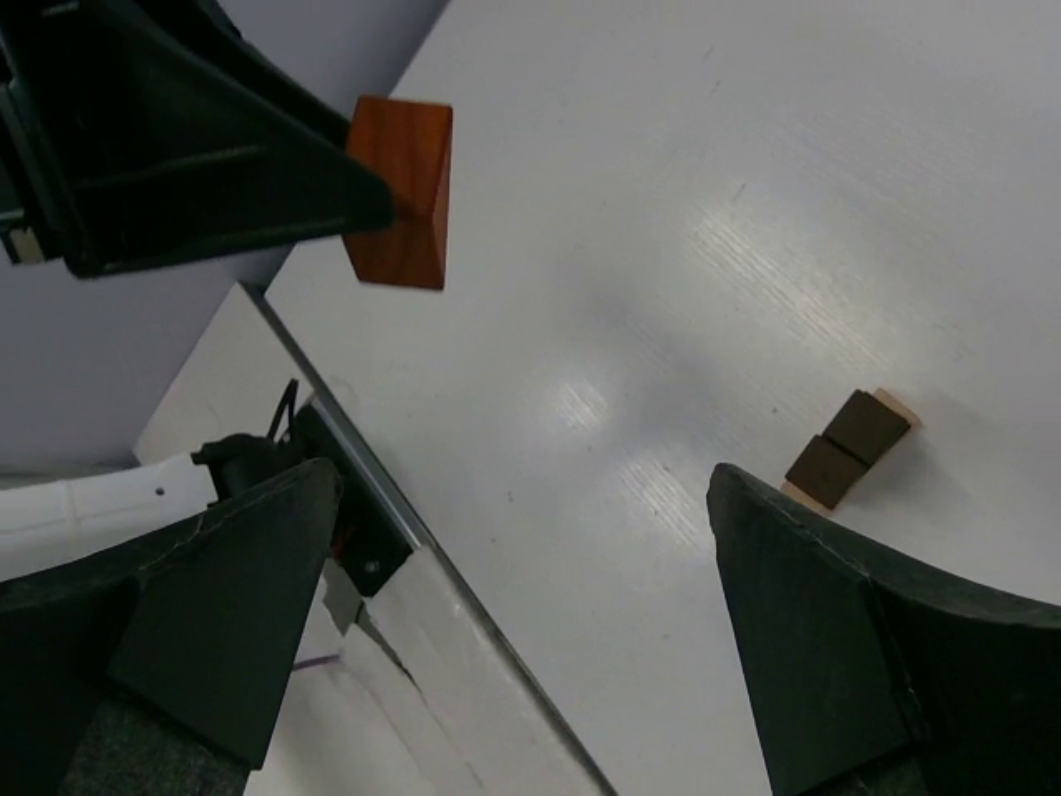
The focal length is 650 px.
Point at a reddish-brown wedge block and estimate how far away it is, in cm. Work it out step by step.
Position in the image: (400, 140)
Edge pixels: (392, 284), (401, 101)
Span in the image = √((401 - 392)² + (284 - 101)²) = 183 px
Actual span ≈ 5.5 cm
Depth = focal length · actual span / span in the image = 650 · 5.5 / 183 = 19.5 cm
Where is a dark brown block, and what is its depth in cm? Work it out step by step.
Position in the image: (826, 471)
Edge pixels: (800, 456), (848, 488)
Span in the image = √((848 - 800)² + (488 - 456)²) = 58 px
Actual span ≈ 2.9 cm
Depth = focal length · actual span / span in the image = 650 · 2.9 / 58 = 32.5 cm
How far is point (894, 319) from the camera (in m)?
0.413
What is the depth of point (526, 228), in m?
0.563
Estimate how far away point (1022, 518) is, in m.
0.370
